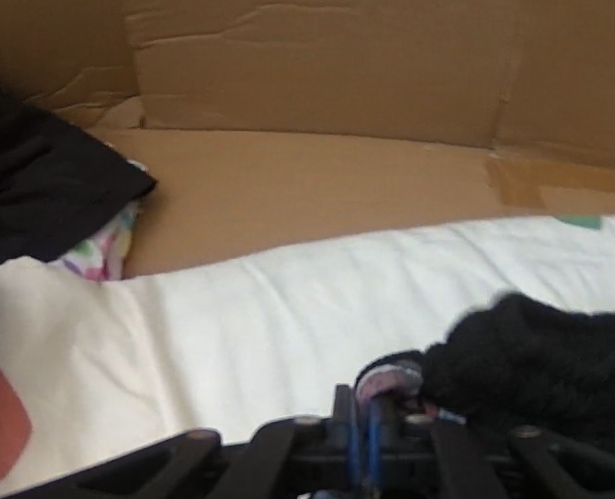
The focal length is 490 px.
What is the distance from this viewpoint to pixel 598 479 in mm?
68

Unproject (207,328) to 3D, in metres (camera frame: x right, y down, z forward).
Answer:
(-0.054, 0.042, 0.255)

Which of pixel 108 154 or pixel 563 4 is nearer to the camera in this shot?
pixel 563 4

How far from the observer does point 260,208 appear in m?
0.342

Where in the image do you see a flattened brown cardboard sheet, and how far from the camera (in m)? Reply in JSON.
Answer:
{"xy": [348, 34], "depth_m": 0.328}

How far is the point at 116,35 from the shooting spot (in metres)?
0.340

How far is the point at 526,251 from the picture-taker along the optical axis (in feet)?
0.951

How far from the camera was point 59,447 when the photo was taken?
19.7 cm

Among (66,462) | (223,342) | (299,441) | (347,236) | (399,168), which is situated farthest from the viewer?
(399,168)

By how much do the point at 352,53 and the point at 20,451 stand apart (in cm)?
32.7

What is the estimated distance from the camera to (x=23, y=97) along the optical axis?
14.29 inches

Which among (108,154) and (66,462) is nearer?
(66,462)

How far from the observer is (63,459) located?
7.66 inches

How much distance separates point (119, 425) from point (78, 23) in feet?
0.970

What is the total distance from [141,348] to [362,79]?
24.8 cm

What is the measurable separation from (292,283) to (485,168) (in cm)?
19.4

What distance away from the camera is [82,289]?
0.248 m

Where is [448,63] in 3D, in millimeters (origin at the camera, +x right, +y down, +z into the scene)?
(101, -139, 334)
